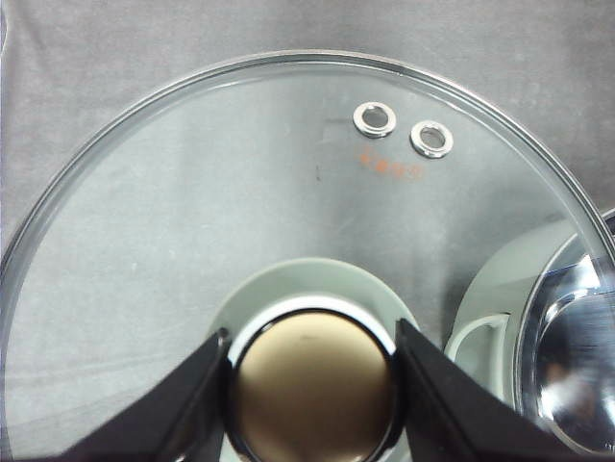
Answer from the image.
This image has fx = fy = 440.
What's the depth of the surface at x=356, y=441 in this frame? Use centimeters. About 10 centimeters from the camera.
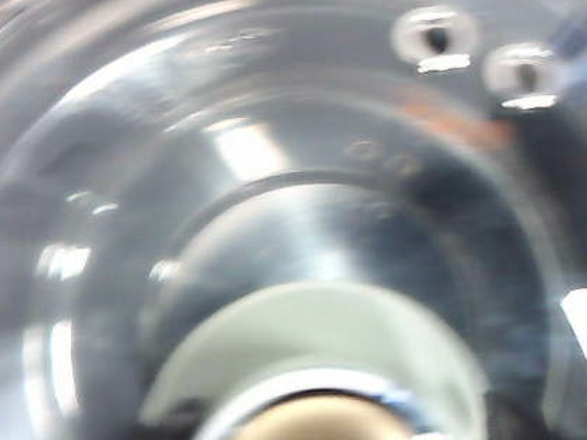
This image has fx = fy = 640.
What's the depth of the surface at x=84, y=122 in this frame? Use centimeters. About 19 centimeters from the camera.
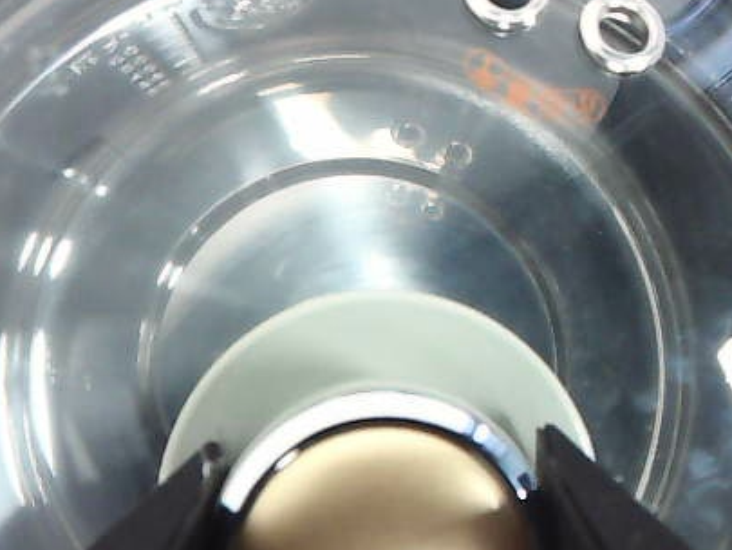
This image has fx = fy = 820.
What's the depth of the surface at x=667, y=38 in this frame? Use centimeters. About 18 centimeters from the camera.
